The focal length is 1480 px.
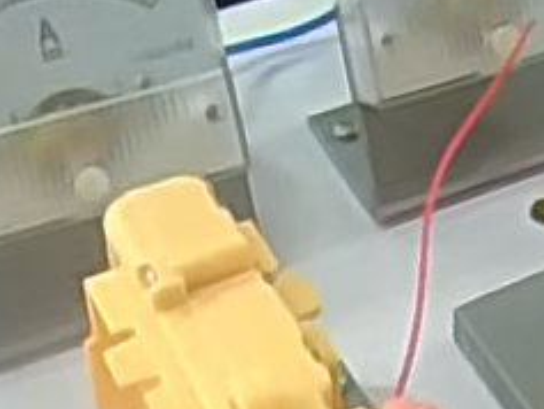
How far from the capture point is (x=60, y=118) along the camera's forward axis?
28.8cm

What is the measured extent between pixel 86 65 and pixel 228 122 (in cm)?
3.0

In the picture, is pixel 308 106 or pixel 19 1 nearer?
pixel 19 1

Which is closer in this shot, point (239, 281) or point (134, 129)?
point (239, 281)

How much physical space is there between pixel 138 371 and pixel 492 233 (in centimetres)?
12.3

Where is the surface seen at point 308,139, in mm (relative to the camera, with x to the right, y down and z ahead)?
(9, -15, 348)

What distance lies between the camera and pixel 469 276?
1.040ft

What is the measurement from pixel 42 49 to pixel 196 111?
0.032 metres

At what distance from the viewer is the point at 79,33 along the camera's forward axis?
0.949 ft

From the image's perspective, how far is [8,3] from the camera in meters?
0.284

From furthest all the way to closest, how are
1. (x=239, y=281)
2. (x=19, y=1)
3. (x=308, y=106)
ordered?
1. (x=308, y=106)
2. (x=19, y=1)
3. (x=239, y=281)

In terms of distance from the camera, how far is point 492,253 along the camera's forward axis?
319mm

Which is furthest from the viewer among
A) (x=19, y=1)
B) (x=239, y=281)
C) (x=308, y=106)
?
(x=308, y=106)

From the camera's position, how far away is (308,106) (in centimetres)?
35.5

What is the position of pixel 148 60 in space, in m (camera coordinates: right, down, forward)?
(-0.024, -0.028, 0.294)

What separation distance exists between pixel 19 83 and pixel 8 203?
0.075 ft

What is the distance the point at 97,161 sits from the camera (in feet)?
0.956

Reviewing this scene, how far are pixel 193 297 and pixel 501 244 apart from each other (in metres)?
0.120

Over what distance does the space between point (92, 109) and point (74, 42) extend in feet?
0.043

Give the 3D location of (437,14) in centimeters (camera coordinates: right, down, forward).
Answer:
(3.5, -4.1, 31.4)

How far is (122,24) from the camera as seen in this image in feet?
0.955

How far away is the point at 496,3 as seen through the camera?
318 mm
